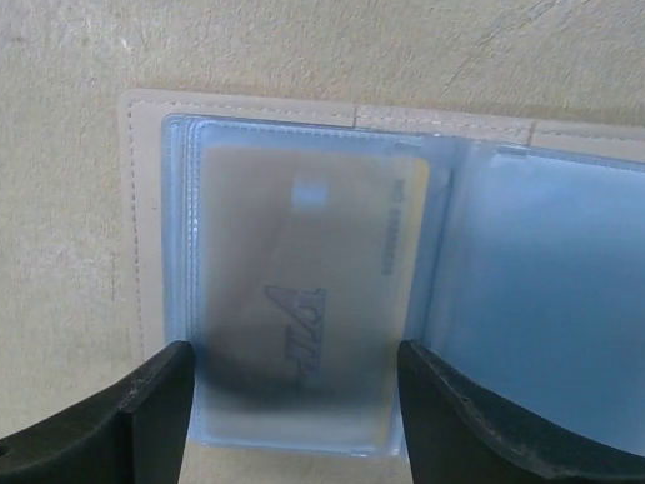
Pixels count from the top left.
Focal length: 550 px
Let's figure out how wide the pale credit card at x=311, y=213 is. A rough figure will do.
approximately 6 cm
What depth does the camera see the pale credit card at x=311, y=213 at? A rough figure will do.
approximately 14 cm
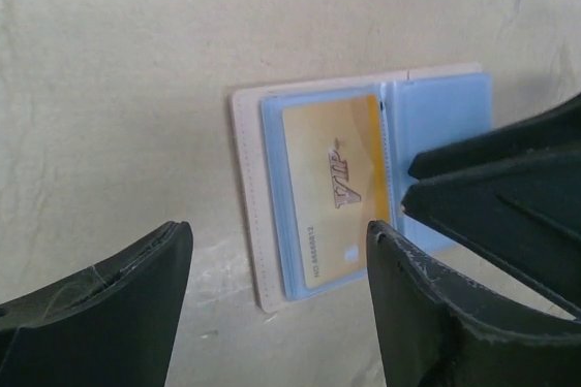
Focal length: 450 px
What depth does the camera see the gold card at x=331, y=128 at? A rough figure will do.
approximately 21 cm
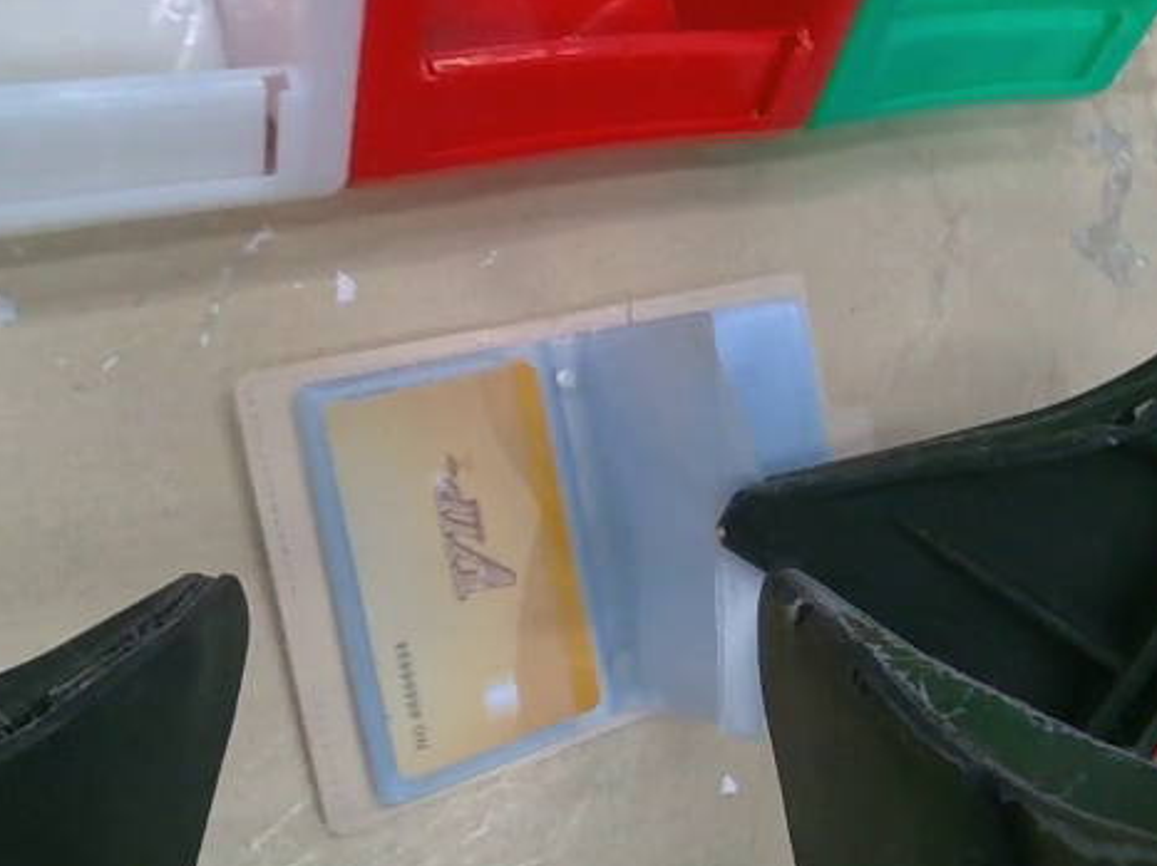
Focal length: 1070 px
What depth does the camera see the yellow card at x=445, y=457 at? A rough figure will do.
approximately 25 cm
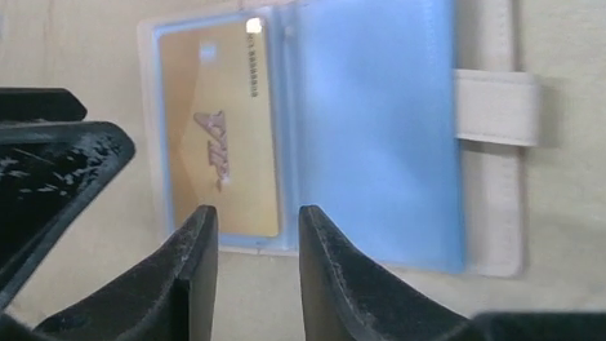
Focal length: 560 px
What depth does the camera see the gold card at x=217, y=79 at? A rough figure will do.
approximately 24 cm
